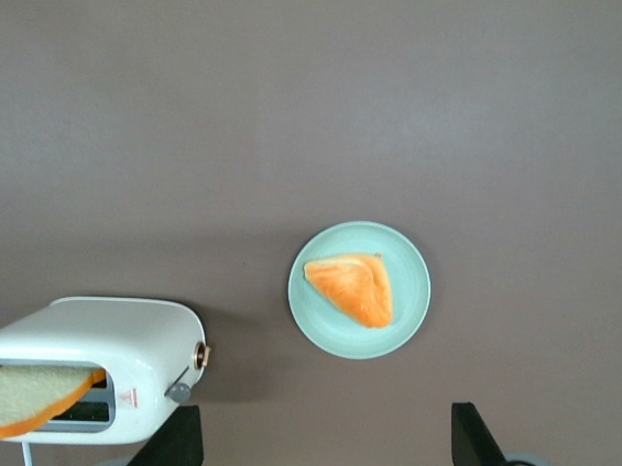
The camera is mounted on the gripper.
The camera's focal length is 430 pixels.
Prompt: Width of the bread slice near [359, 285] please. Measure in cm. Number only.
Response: 10.4

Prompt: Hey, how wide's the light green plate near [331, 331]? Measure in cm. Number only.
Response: 20.0

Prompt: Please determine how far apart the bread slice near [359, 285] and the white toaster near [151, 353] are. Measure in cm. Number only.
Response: 26.5

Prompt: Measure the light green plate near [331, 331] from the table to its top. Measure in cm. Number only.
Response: 1.9

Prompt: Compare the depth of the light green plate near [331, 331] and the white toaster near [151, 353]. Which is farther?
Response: light green plate

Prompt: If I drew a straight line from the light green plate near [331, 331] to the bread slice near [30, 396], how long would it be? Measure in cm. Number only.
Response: 35.4

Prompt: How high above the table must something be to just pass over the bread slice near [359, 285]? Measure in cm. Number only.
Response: 4.7

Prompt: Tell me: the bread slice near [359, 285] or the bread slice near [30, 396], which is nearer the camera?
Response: bread slice near [30, 396]

